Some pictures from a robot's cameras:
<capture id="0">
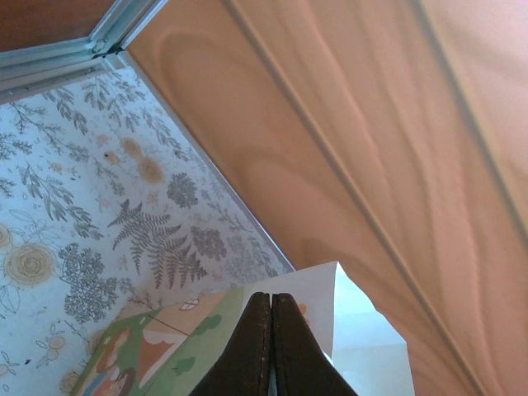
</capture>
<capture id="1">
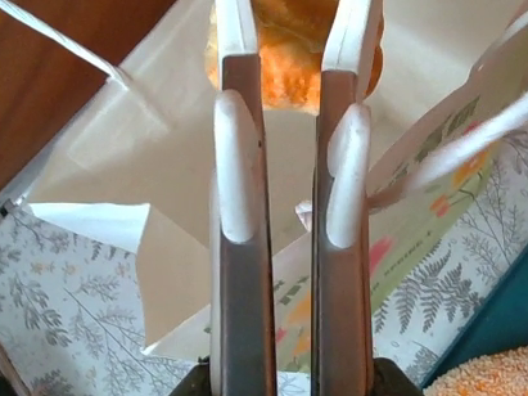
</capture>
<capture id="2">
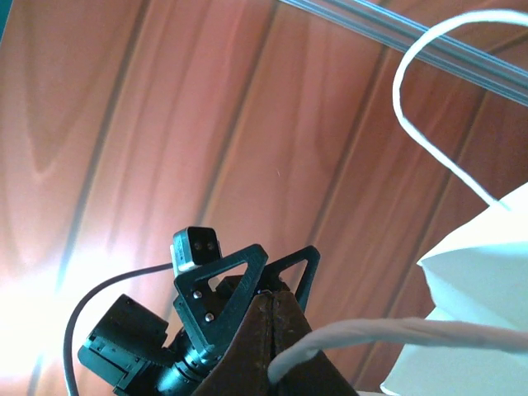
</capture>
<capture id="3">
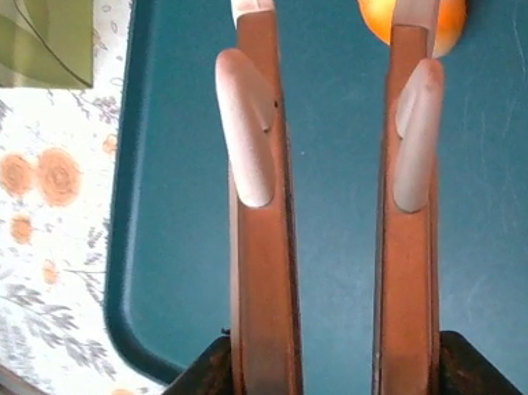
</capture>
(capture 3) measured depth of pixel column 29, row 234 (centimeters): 38.7
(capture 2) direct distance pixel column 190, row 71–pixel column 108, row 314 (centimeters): 40.7
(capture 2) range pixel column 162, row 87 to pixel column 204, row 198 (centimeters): 20.2
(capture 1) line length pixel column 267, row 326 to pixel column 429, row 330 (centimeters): 33.4
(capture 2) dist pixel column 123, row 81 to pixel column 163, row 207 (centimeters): 22.3
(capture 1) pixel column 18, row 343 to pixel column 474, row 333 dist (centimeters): 42.7
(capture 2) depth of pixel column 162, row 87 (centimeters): 54.3
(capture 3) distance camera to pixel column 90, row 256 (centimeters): 36.1
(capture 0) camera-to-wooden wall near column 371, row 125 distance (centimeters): 49.3
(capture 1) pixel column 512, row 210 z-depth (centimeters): 39.3
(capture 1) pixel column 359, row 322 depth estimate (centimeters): 8.5
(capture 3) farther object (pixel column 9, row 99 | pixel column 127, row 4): pixel column 9, row 99
